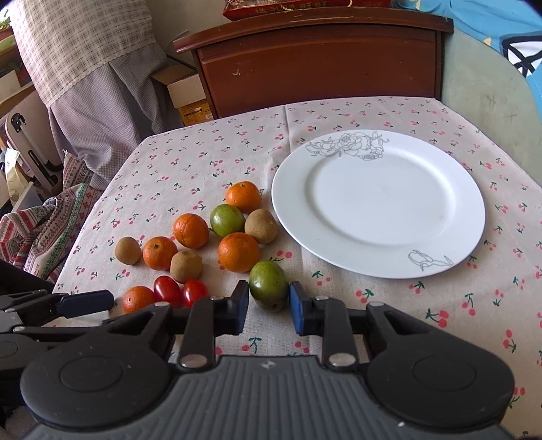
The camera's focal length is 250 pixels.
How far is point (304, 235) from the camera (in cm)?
18.6
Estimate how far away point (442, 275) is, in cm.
15.0
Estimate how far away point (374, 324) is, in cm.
7.6
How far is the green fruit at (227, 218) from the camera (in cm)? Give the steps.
Real span ≈ 2.9 cm
Endpoints: (210, 224), (243, 214)
Span in the image = √((243 - 210)² + (224 - 214)²) = 34 px
Distance = focal length · real span / span in the image = 250 · 2.9 / 34 = 21.3 cm
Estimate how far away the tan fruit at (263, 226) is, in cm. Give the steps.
Real span ≈ 2.8 cm
Endpoints: (249, 215), (275, 237)
Span in the image = √((275 - 249)² + (237 - 215)²) = 34 px
Distance = focal length · real span / span in the image = 250 · 2.8 / 34 = 20.6 cm
